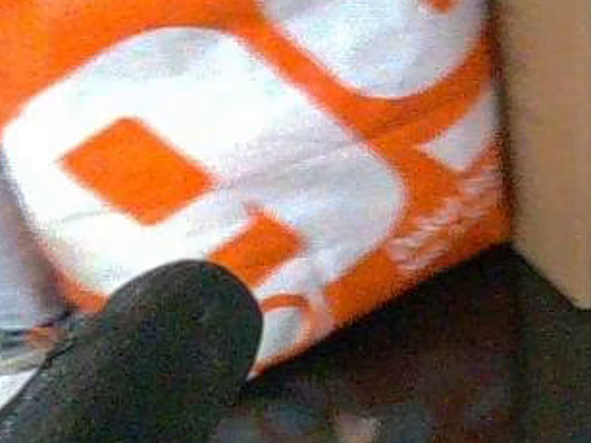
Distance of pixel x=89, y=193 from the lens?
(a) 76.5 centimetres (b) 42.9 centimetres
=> b
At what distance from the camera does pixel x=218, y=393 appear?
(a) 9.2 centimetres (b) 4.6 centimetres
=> a
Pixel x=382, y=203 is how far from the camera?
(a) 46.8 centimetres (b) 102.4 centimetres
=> a
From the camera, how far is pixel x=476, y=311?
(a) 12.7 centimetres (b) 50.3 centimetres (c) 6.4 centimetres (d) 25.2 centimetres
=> b
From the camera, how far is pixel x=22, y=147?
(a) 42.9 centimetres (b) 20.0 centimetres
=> a
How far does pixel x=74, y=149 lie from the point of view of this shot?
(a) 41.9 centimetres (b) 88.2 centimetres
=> a
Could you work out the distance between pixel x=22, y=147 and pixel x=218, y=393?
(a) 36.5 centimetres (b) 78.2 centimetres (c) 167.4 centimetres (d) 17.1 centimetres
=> a
